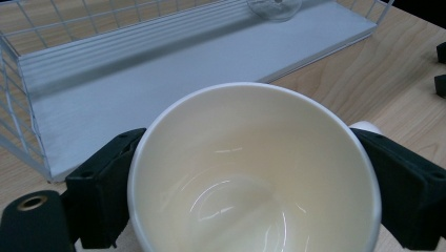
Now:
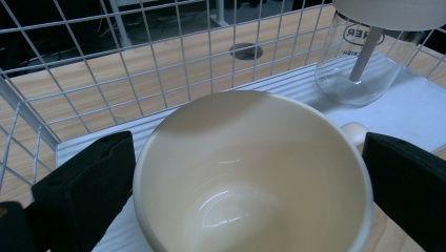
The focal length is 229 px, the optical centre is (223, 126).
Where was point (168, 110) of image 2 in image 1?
[121, 29]
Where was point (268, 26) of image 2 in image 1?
out of view
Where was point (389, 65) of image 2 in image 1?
out of view
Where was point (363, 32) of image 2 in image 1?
out of view
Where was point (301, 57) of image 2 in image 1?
out of view
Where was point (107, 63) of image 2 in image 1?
out of view
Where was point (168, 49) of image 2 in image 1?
out of view
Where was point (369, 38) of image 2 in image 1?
out of view
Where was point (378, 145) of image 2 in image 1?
on the gripper
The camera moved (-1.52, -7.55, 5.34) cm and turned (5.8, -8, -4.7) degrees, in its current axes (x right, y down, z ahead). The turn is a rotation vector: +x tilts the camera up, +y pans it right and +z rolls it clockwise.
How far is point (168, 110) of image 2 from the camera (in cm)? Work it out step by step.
Same point in image 1: (121, 29)
Lens distortion: small
With the camera's turn undone = (121, 29) rotated by (-5.8, 8, 4.7) degrees = (167, 53)
Disparity in y = 53 - 110 = -57 px
Pixels from centre = 53 - 126 = -73 px
Depth = (focal length × move down - pixels from centre × move ahead) / disparity = (229 × (-7.55) - (-73) × 5.34) / (-57) = (-1728.95 - (-389.82)) / (-57) = -1339.13 / (-57) = 23.5 cm
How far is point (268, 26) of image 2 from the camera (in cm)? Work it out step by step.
Same point in image 1: out of view, so can't triangulate
Estimated depth ≈ 38.7 cm
